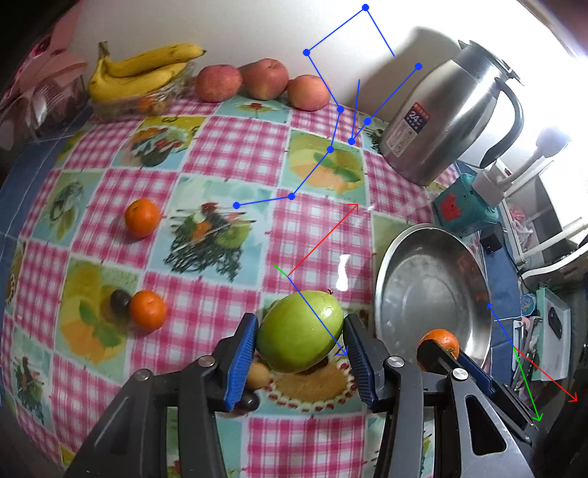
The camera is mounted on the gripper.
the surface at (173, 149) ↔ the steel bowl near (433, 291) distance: 402mm
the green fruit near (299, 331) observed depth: 99mm
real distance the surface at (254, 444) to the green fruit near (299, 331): 162mm
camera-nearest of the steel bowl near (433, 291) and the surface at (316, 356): the surface at (316, 356)
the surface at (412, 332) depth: 240mm
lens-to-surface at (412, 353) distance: 231mm
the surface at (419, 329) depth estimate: 244mm
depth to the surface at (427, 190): 339mm
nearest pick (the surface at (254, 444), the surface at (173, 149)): the surface at (254, 444)
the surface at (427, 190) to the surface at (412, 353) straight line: 274mm
